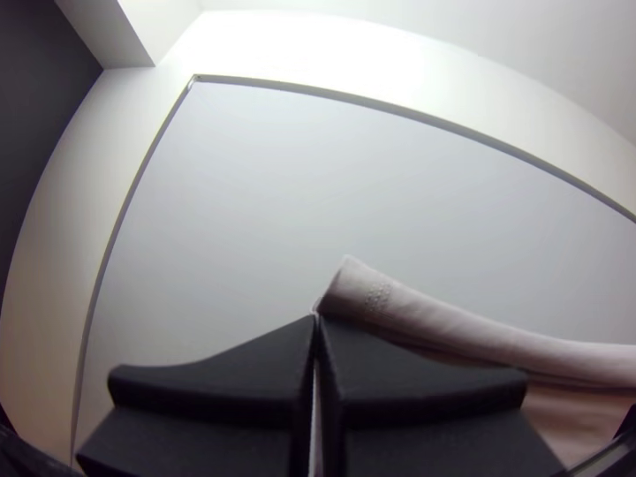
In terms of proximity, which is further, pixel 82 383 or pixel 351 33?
pixel 351 33

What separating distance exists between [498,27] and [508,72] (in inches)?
7.17

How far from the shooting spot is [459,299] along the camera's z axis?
2.125ft

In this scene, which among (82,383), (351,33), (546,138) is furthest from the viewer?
(351,33)

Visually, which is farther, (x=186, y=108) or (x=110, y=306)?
(x=186, y=108)

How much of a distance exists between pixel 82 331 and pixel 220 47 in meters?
1.089

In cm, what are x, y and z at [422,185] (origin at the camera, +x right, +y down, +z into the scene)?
(26.5, -13.4, 73.3)

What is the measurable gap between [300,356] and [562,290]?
2.915ft

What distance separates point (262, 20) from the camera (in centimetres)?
98.0

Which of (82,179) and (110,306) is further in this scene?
(82,179)

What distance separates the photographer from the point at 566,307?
0.615m

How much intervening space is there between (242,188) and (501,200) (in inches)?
27.14

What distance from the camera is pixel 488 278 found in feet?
2.149

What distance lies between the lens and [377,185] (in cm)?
74.0

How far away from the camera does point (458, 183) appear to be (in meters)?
0.730

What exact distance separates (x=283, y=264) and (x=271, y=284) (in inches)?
2.12

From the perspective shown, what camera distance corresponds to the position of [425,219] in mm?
707

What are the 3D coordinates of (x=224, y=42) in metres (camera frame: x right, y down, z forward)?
(-0.353, -0.751, 0.953)

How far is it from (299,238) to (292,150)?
9.67 inches

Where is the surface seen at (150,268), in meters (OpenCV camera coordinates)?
(-0.442, 0.079, 0.717)

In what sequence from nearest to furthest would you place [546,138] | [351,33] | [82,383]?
[82,383] → [546,138] → [351,33]

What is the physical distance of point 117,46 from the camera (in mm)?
871

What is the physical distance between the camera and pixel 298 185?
2.468 ft
